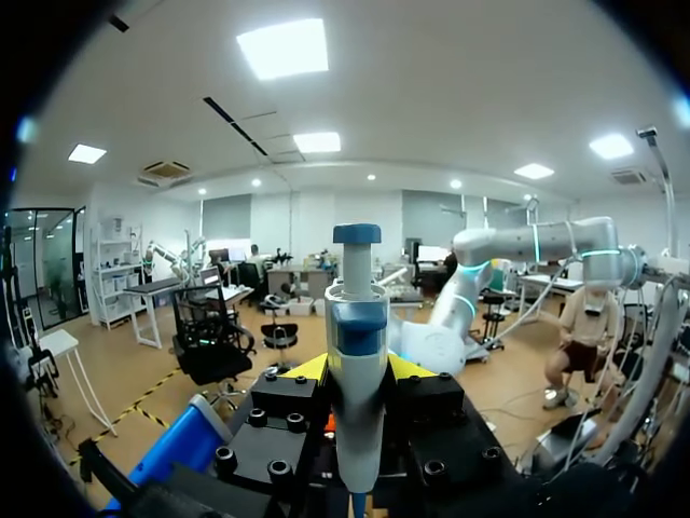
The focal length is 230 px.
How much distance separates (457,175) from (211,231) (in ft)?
19.531

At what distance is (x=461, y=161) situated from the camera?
3277mm

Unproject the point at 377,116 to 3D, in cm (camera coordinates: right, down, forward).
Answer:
(25.2, -169.7, 211.3)

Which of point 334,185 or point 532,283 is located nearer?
point 532,283

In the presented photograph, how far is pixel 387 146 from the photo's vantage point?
9.794 feet

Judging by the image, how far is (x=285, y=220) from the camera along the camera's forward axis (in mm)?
5227

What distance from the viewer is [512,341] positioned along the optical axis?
241.7cm

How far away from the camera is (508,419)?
3.733 feet

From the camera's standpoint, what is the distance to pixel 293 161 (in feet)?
11.407

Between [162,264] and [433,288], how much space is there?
615.2 centimetres

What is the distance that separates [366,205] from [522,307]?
3934mm

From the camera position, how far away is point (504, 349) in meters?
2.266

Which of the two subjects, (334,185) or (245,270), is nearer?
(245,270)

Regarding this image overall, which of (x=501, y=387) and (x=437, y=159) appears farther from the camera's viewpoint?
(x=437, y=159)

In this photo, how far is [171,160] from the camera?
7.648ft

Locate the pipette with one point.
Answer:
(356, 325)

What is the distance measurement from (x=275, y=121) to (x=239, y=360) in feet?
7.900

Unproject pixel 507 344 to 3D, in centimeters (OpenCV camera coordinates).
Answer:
(195.6, 96.8, 235.7)
